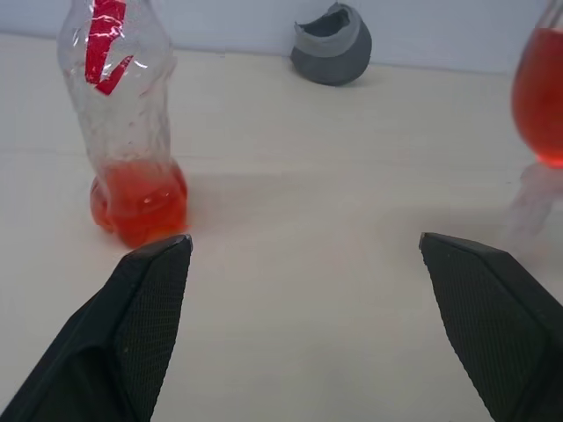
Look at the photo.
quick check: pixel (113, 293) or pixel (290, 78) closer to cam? pixel (113, 293)
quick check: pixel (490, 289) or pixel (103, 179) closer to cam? pixel (490, 289)
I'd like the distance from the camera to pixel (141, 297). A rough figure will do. 3 in
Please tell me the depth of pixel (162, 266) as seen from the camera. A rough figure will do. 3 in
